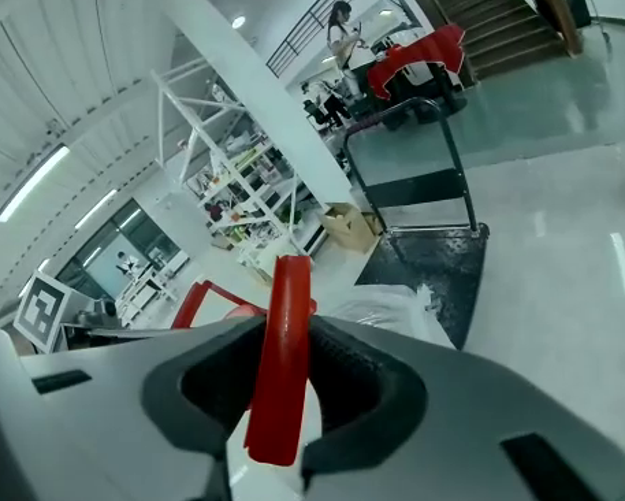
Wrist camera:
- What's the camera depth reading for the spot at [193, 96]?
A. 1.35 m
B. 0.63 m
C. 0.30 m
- A
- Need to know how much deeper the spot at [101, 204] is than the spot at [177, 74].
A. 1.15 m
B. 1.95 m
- B
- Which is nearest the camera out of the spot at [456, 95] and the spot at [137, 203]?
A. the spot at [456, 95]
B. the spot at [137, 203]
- A
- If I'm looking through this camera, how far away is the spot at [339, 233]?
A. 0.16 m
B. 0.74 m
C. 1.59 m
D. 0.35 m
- C
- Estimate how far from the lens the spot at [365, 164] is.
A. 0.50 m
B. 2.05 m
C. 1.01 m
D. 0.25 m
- B
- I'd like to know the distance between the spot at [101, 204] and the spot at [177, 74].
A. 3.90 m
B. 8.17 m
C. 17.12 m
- A
